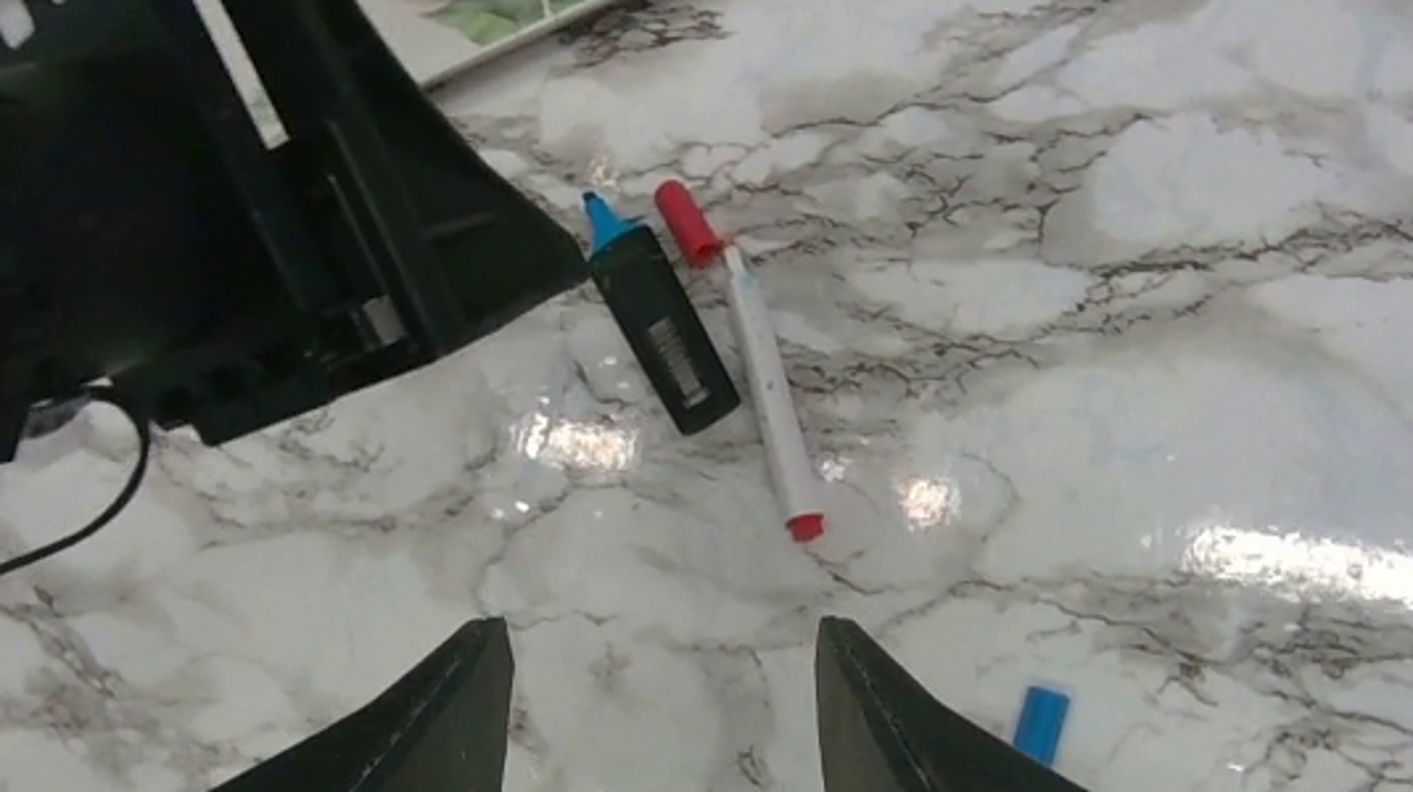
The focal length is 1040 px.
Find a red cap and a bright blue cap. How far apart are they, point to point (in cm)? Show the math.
Red cap: pixel (693, 238), depth ≈ 36.4 cm
Bright blue cap: pixel (606, 225), depth ≈ 37.3 cm
Offset in the image plane ≈ 3.2 cm
Depth offset = 37.3 - 36.4 = 0.9 cm
Total distance = √(offset in the image plane² + depth offset²) = √(3.2² + 0.9²) = 3.3 cm
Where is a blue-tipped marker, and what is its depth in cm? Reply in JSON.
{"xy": [1047, 708], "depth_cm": 30.7}
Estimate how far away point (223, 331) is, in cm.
21.0
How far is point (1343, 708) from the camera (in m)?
0.286
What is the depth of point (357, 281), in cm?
20.7
